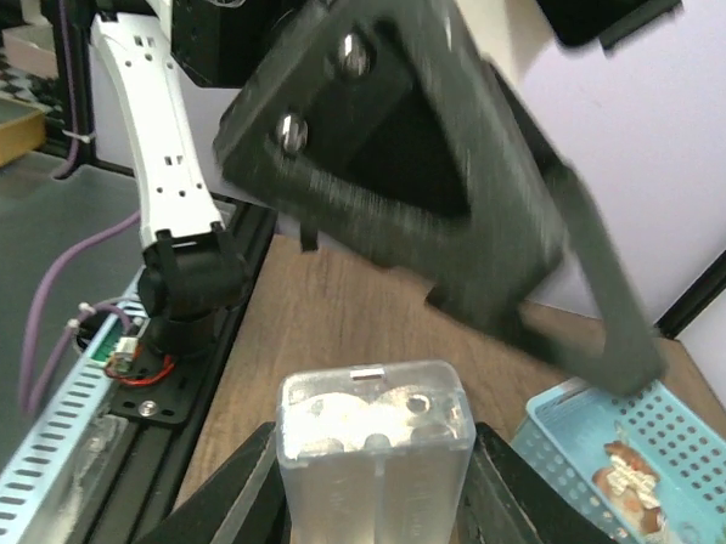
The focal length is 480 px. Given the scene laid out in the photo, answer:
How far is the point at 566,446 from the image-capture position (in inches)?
21.19

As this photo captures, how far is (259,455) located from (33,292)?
0.547 meters

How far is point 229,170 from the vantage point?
0.110 metres

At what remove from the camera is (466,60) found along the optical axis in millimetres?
85

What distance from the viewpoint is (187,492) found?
0.398 m

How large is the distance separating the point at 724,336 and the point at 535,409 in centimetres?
49.9

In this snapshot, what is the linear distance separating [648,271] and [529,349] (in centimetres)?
80.5

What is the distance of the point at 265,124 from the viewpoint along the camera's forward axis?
0.349 ft

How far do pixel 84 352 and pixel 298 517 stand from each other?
47.4 centimetres

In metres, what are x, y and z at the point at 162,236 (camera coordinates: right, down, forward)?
(-0.169, -0.030, 0.399)

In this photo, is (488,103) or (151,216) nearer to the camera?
(488,103)

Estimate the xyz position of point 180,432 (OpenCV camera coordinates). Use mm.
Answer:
(-169, 150, 437)

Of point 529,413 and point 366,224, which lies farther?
point 529,413

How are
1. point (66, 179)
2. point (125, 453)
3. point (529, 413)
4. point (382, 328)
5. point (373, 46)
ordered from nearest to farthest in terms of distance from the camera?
point (373, 46) < point (125, 453) < point (529, 413) < point (382, 328) < point (66, 179)

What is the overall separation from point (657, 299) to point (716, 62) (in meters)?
0.405

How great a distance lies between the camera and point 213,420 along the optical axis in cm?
45.6

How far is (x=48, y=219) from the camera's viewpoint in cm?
59.8

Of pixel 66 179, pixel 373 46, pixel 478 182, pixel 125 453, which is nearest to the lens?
pixel 478 182

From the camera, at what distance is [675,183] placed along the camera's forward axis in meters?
0.699

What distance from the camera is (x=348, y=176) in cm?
11.7

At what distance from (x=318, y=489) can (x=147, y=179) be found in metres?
0.383

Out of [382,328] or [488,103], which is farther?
[382,328]

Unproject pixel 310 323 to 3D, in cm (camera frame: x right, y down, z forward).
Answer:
(-6.5, 6.4, 59.0)
